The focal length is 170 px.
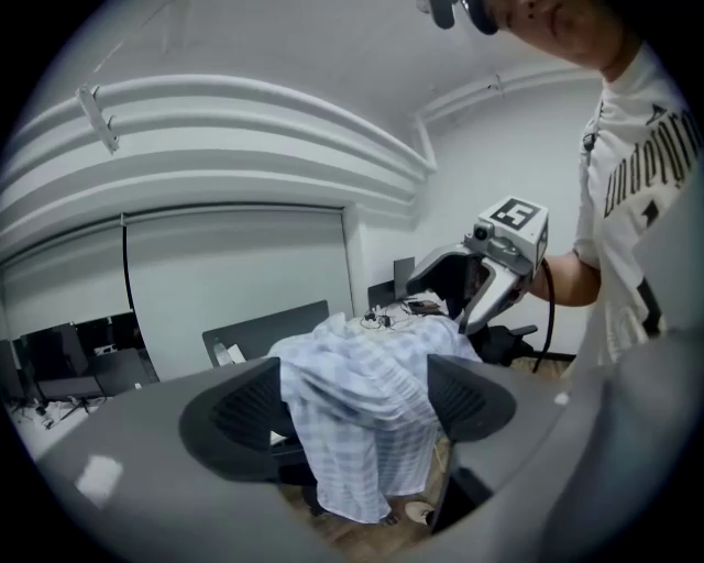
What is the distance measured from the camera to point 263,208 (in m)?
1.103

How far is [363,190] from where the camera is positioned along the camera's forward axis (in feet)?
4.926

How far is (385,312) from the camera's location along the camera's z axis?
1.485 metres

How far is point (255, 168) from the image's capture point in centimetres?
89.5

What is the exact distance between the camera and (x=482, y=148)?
1260 millimetres

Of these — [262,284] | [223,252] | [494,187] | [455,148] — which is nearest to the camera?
[223,252]

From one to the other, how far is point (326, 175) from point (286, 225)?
52.4cm

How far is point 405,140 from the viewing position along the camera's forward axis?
72.99 inches

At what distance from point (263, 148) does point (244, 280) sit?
0.905 metres

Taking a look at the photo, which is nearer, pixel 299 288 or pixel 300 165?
pixel 300 165

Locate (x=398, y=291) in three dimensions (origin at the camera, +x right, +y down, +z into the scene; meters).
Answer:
(0.405, 0.115, 1.481)

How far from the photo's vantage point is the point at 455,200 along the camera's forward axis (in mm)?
1636

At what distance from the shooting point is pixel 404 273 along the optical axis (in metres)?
1.572

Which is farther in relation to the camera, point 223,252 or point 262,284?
point 262,284

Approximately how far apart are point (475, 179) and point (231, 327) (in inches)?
98.90

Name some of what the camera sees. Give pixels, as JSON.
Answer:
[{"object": "shirt", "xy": [358, 407]}]

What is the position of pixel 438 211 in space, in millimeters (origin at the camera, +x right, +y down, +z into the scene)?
(1022, -827, 1814)

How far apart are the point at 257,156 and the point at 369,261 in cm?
120.3
